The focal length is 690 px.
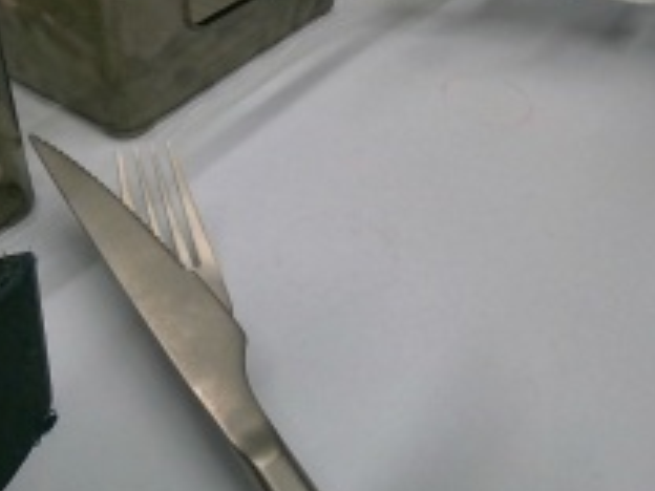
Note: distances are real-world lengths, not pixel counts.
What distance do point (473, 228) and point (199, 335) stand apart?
0.358 ft

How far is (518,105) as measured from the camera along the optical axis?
297 mm

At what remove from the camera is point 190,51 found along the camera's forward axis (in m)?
0.256

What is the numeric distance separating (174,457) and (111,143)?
12.7 cm

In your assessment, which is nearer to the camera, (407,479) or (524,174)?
(407,479)

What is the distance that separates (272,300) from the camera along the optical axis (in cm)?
20.7

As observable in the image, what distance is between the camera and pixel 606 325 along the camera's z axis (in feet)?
0.709

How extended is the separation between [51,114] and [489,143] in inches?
6.74

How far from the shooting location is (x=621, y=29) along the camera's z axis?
0.358 metres

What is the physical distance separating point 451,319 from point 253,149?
99 millimetres

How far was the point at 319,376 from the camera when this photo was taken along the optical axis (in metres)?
0.191

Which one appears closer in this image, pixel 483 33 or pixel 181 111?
pixel 181 111

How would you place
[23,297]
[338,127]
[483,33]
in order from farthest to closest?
1. [483,33]
2. [338,127]
3. [23,297]

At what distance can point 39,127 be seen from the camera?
0.251 meters

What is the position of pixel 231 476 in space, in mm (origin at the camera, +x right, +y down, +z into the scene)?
(-24, 57, 168)

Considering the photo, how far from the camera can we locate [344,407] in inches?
7.29

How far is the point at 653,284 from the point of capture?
0.231m

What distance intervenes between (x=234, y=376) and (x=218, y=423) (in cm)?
1.4

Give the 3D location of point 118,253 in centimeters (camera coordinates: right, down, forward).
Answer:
(-5.8, 0.2, 18.9)

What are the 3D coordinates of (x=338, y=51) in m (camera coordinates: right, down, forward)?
(0.005, -0.089, 0.312)

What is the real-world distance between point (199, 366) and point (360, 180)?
0.105 metres

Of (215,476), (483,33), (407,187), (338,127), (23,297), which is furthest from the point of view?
(483,33)

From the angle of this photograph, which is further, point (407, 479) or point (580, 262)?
point (580, 262)
